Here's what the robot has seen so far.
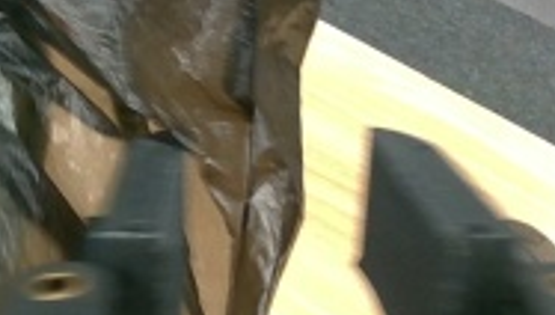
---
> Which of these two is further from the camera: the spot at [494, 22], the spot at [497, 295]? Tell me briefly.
It's the spot at [494, 22].
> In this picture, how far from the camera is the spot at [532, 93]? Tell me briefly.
Depth: 125.9cm.
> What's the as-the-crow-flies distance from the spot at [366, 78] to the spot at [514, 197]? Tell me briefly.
approx 10.5cm
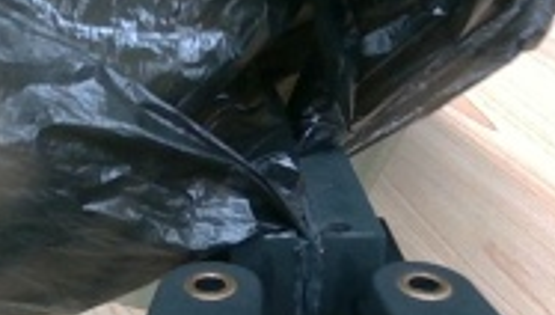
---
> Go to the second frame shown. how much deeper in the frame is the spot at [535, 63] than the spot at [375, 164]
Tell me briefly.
Looks like 4.7cm.
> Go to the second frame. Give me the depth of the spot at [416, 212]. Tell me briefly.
Close to 28.6cm.
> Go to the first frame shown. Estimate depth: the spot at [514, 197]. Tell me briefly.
Approximately 35.3cm.
